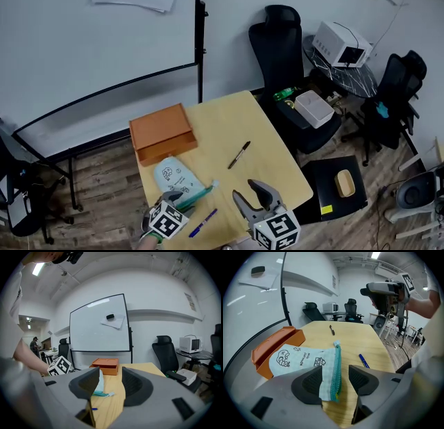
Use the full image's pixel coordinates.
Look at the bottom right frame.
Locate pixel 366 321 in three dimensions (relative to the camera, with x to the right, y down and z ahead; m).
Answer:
(1.780, -1.007, 2.535)

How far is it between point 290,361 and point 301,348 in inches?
1.98

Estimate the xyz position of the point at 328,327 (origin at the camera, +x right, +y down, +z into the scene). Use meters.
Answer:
(-0.040, -0.093, 0.375)

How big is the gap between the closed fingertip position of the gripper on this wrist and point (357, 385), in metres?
0.058

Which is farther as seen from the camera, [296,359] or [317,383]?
[296,359]

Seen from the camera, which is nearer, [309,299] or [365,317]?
[309,299]

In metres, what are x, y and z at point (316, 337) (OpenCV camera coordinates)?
(-0.098, -0.014, 0.273)

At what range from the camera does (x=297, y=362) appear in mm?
94

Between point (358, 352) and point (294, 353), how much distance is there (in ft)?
0.659

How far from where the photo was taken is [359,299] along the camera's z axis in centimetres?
205.3

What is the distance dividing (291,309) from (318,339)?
0.831m

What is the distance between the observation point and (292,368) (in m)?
0.084

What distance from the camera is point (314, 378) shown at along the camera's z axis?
0.061 meters

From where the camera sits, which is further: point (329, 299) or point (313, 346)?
point (329, 299)

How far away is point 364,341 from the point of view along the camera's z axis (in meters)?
0.223

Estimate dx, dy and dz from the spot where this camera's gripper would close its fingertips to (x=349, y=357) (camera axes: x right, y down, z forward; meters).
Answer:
(0.041, 0.004, 0.054)

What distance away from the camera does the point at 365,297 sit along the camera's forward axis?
191.1 centimetres

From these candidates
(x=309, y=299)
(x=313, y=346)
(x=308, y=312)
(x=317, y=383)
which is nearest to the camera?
(x=317, y=383)

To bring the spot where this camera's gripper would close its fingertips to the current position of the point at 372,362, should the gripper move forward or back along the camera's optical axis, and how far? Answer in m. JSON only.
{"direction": "forward", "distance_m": 0.029}

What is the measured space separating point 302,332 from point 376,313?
3.312 m

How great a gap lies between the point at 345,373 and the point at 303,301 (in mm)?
1214

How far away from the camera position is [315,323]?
0.485 metres

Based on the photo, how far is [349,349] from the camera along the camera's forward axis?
0.194 m

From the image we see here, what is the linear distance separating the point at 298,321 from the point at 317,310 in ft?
1.646

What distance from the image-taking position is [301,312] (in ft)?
2.627

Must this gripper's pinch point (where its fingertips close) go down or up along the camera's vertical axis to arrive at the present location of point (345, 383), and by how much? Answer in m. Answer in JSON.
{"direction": "down", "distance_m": 0.051}

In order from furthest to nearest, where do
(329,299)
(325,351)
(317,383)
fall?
(329,299) → (325,351) → (317,383)
